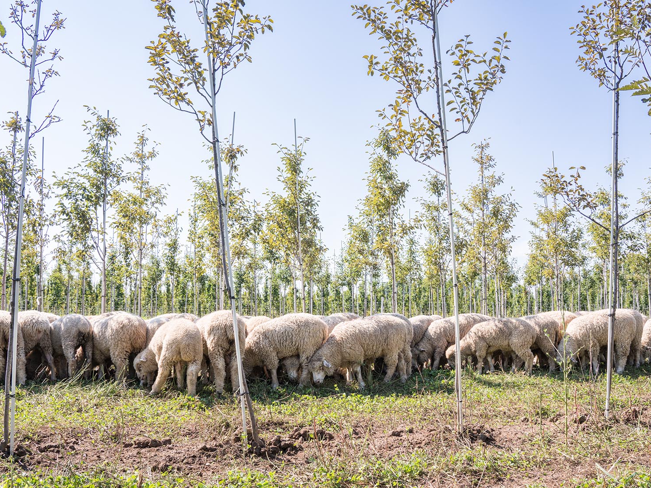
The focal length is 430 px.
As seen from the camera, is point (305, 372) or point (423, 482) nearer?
point (423, 482)

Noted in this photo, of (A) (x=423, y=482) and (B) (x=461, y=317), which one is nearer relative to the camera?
(A) (x=423, y=482)

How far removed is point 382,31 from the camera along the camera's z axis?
6.35 metres

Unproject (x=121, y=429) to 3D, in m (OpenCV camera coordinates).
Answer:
(-2.96, 2.71, 6.39)

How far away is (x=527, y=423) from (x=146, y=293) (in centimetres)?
3648

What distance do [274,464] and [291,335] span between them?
542 cm

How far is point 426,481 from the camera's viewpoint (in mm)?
4668

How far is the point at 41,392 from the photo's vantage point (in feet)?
30.9

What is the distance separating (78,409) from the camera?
25.9 feet

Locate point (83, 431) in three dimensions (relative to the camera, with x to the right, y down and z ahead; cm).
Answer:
(-355, 277, 646)

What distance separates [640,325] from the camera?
12584 millimetres

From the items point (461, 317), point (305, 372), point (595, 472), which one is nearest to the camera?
point (595, 472)

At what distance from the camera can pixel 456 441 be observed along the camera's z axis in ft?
18.2

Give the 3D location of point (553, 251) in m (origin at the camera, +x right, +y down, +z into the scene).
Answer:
(11.46, 0.40, 21.62)

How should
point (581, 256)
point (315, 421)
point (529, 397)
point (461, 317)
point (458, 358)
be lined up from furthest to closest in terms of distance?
point (581, 256) → point (461, 317) → point (529, 397) → point (315, 421) → point (458, 358)

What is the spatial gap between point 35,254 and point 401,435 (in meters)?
19.3

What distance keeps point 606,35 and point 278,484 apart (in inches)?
306

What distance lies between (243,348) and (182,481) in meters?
5.39

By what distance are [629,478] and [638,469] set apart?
0.42 metres

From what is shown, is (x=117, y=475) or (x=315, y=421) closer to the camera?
(x=117, y=475)

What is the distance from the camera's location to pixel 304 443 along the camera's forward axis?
5955 millimetres

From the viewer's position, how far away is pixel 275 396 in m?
9.31

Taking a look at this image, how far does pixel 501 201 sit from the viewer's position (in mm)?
21206
